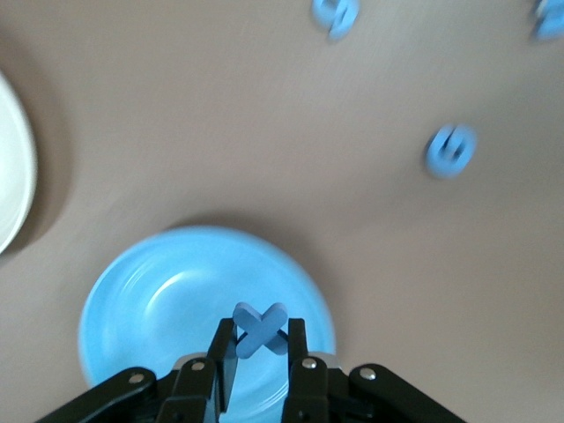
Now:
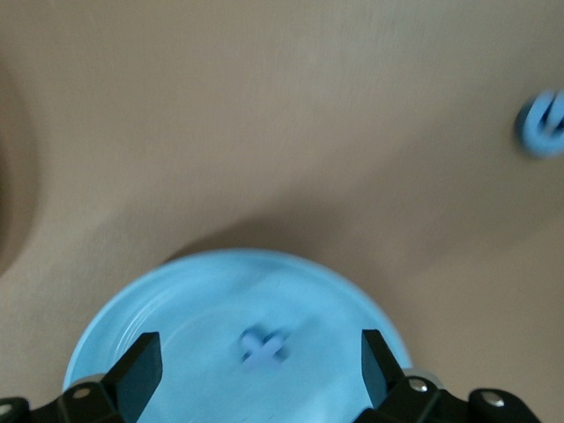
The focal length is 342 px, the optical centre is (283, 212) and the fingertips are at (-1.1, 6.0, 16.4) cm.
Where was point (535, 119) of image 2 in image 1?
[437, 147]
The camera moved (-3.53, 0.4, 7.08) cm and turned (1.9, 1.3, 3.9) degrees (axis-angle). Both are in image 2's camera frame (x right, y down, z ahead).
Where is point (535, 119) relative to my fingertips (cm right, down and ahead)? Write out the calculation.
Match in image 1: (437, 147)
Lens distortion: small
Without the rotation = (437, 147) rotated by (-1.9, -1.3, -3.9) degrees = (423, 149)
Parallax in x = 423 - 535 = -112 px
Pixels from centre = 423 - 283 = 140 px
Depth = (focal length · move right - pixels from centre · move ahead) / parallax = (342 · (-3.53) - 140 · 7.08) / (-112) = (-1207.26 - 991.2) / (-112) = -2198.46 / (-112) = 19.6 cm
Right of the camera ≈ 14.6 cm
Down from the camera ≈ -5.4 cm
From the fingertips = (right, down, depth) - fingertips = (14.6, -5.4, 19.6) - (-1.1, 6.0, 16.4) = (15.7, -11.4, 3.2) cm
Is that point where the fingertips would close? no
